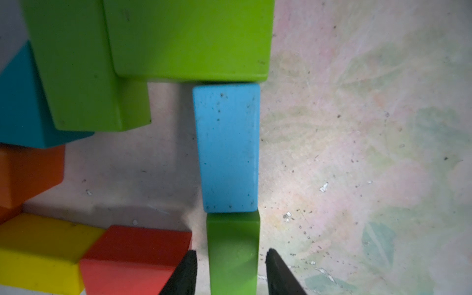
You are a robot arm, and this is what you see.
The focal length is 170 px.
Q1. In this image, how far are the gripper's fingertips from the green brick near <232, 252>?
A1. Something like 0.2 inches.

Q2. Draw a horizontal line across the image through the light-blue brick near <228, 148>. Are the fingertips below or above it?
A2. In the image, the fingertips are below the light-blue brick near <228, 148>.

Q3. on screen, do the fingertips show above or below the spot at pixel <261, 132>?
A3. In the image, the fingertips are below the spot at pixel <261, 132>.

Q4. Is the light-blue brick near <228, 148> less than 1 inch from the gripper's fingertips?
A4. No

